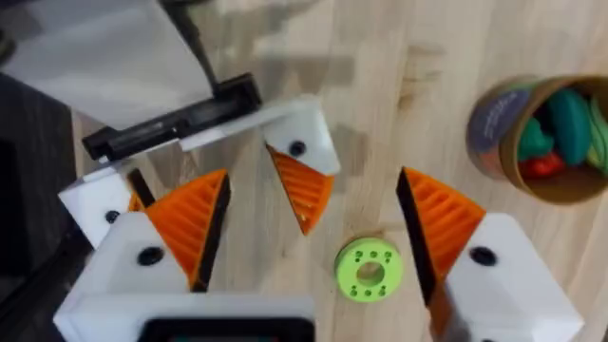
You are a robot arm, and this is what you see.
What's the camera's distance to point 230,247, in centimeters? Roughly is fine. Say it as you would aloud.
Forty-four centimetres.
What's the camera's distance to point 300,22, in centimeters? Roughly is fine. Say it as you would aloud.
Thirty-seven centimetres.
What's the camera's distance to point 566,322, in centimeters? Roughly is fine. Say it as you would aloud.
Nine centimetres.
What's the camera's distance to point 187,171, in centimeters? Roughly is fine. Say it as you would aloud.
Forty-one centimetres.
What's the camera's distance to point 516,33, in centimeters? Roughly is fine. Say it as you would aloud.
Forty-one centimetres.
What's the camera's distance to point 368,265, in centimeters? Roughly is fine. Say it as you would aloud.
Forty-seven centimetres.
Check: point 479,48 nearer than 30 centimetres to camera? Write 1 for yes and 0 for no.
0
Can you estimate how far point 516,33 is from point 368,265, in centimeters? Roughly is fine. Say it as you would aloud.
Thirty-four centimetres.
